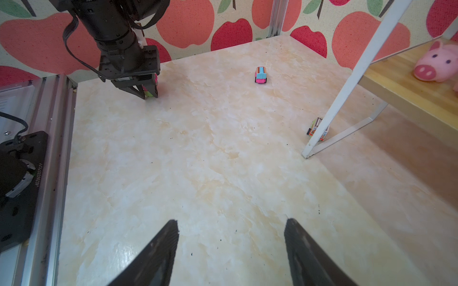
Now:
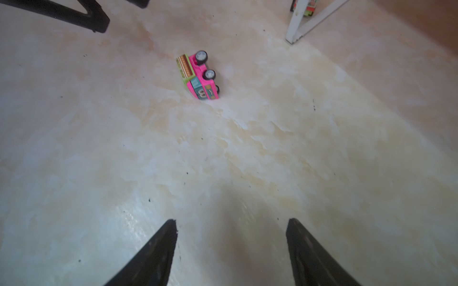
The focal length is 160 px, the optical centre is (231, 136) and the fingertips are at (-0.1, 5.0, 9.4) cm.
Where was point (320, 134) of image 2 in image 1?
[322, 234]
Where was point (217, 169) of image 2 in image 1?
[242, 243]
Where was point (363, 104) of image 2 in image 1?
[358, 218]
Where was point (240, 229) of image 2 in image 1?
out of view
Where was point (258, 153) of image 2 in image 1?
[273, 238]
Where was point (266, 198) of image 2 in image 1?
[275, 279]
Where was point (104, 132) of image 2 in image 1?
[172, 193]
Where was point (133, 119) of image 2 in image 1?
[191, 189]
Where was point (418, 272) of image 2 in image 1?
out of view
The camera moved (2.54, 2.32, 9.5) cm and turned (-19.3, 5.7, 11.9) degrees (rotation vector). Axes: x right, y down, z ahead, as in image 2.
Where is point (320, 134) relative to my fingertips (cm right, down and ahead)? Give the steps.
In image 1: (322, 234)
Lens distortion: small, but non-square pixels can throw off triangulation
Depth by eye: about 17.2 cm
Right of the camera = (x - centre x) * depth / focal length = (320 - 231) * 17.2 / 160 = 9.6 cm
Down from the camera = (y - centre y) * depth / focal length = (134 - 136) * 17.2 / 160 = -0.2 cm
From the fingertips = (right, down, depth) - fingertips = (9.6, -0.2, 17.2) - (-0.1, 5.0, 9.4) = (9.7, -5.2, 7.8) cm
Between the fingers? no
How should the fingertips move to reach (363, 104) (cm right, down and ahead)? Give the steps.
In image 1: (358, 218)
Lens distortion: small
With the camera's turn undone = (358, 218) rotated by (19.3, -5.7, -11.9) degrees = (332, 134)
Parallax in x = 332 - 363 = -31 px
Pixels from centre = 332 - 231 = 101 px
Depth = (focal length * move right - pixels from centre * move ahead) / parallax = (160 * 2.54 - 101 * 9.5) / (-31) = (406.4 - 959.5) / (-31) = -553.1 / (-31) = 17.8 cm
Right of the camera: about 14.7 cm
Down from the camera: about -3.3 cm
From the fingertips = (right, down, depth) - fingertips = (14.7, -3.3, 17.8) - (-0.1, 5.0, 9.4) = (14.8, -8.3, 8.4) cm
Between the fingers? no
